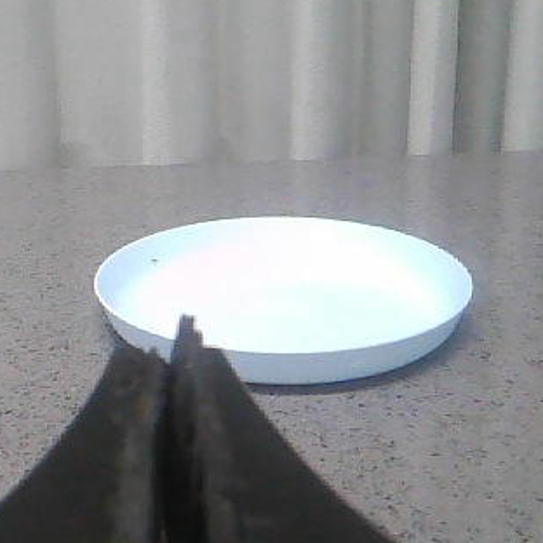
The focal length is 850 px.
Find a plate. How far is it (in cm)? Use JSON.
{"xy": [284, 291], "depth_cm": 45.6}
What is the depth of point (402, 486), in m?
0.286
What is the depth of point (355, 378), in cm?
36.0
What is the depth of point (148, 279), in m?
0.464
